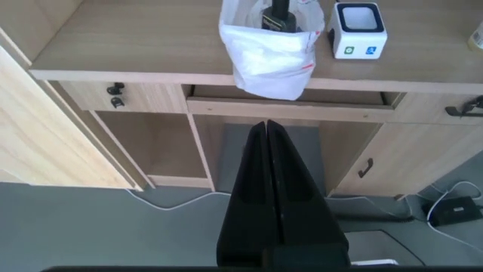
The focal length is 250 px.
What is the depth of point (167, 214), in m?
1.109
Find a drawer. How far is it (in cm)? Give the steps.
Location: (149, 97)
Endpoints: (70, 95), (185, 99)
Size in the image = √((185 - 70)² + (99 - 95)²) = 115 px
Real size ≈ 29.5 cm
Depth = focal length · real size / size in the image = 250 · 29.5 / 115 = 64.1 cm
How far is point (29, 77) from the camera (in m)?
0.560
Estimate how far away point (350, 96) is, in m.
0.613
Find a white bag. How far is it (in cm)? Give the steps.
Location: (272, 56)
Endpoints: (227, 50), (314, 50)
Size in the image = 314 - 227 = 87 px
Real size ≈ 16.1 cm
Depth = focal length · real size / size in the image = 250 · 16.1 / 87 = 46.3 cm
